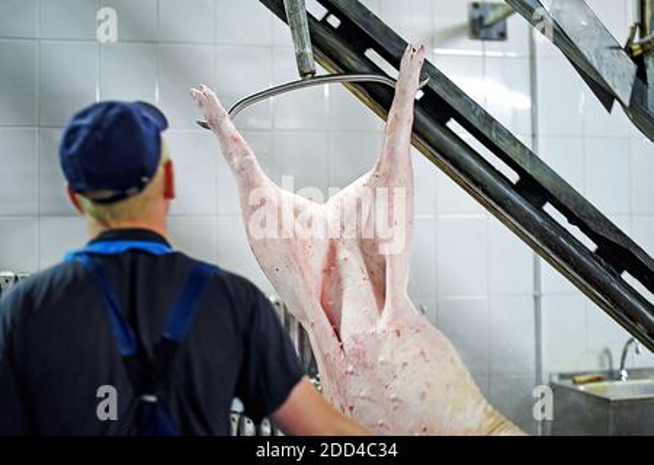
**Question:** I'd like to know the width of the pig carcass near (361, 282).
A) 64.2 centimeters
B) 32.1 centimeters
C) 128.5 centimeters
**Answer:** B)

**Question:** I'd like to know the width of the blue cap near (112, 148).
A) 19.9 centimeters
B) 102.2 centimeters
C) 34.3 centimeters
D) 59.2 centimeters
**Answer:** A)

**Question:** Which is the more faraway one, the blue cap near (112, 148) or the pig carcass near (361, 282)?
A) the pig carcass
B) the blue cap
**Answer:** A)

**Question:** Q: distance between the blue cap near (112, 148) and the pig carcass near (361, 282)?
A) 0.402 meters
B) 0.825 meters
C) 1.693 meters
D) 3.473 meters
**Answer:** B)

